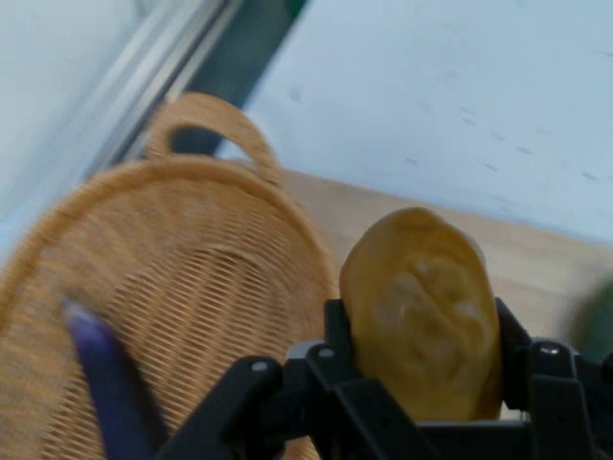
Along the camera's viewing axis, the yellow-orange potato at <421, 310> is 5.7 inches out.
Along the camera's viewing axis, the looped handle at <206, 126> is 15.8 inches out.
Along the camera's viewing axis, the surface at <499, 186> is 18.8 inches out.
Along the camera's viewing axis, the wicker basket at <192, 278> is 18.5 inches out.
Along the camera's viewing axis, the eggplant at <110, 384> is 16.6 inches out.
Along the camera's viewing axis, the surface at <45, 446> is 16.8 inches out.
